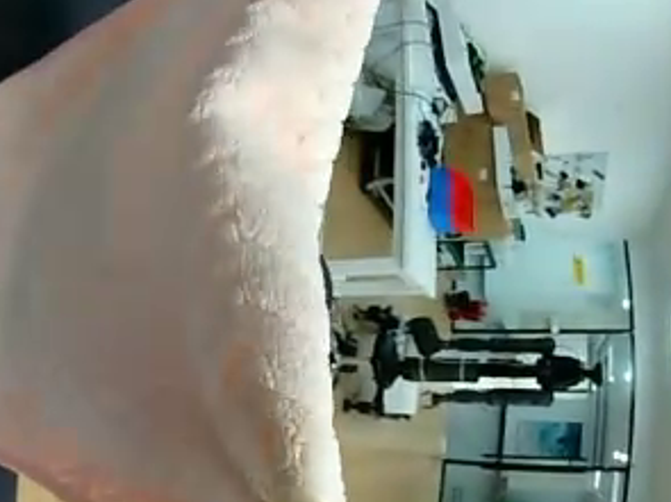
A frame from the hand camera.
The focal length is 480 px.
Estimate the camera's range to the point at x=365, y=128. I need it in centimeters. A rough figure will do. ~280 cm
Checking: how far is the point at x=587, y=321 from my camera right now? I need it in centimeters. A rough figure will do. ~436 cm
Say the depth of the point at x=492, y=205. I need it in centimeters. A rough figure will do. ~275 cm
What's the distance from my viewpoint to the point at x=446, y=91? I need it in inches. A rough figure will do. ~81 in
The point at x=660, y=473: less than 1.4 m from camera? No
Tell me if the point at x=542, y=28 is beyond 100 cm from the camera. Yes
